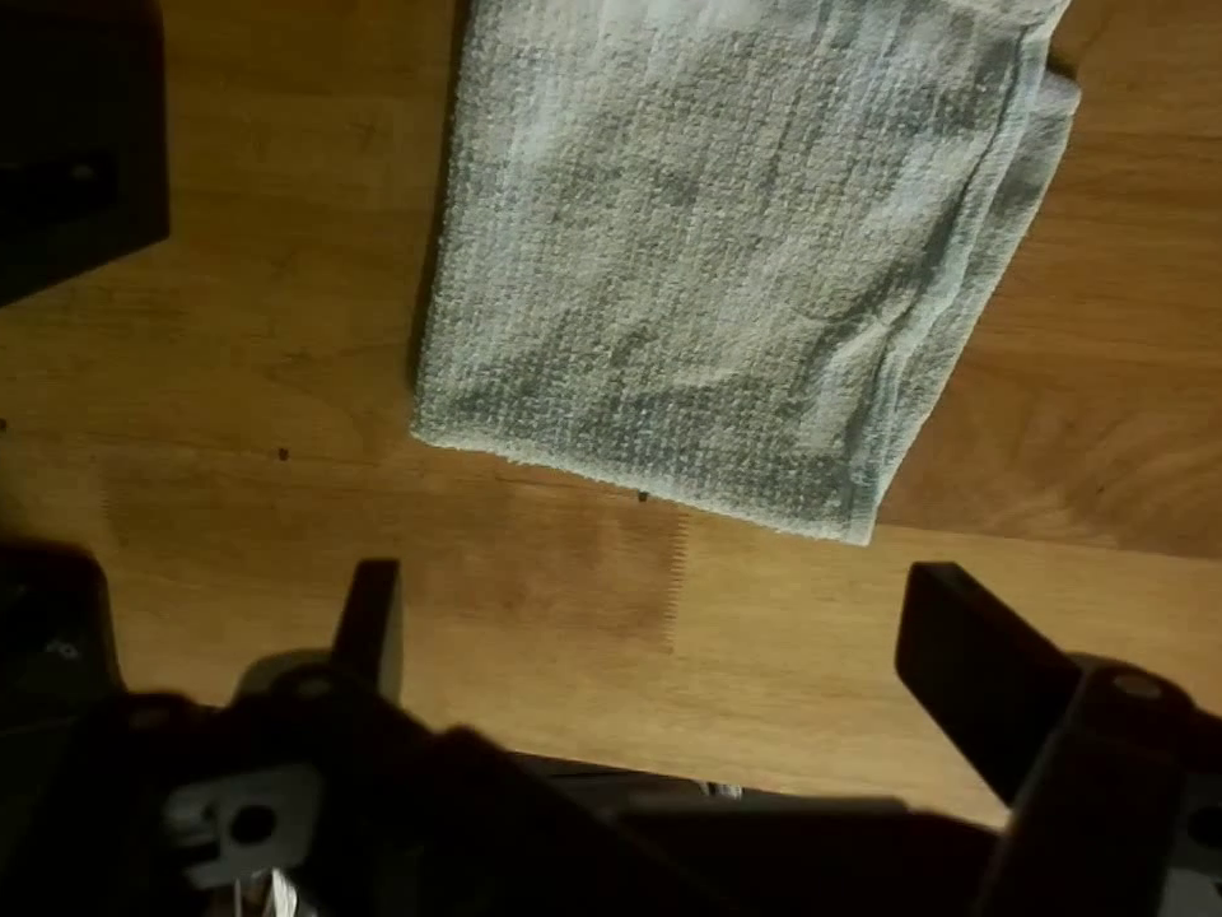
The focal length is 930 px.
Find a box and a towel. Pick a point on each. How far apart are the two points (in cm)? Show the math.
Box: at (54, 205), depth ≈ 32.0 cm
Towel: at (677, 256), depth ≈ 34.8 cm
Gap in the image plane ≈ 22.0 cm
Depth gap = 34.8 - 32.0 = 2.8 cm
Distance = √(gap in the image plane² + depth gap²) = √(22.0² + 2.8²) = 22.2 cm
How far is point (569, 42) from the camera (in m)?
0.318
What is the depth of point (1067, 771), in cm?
9.2
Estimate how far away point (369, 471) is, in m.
0.422
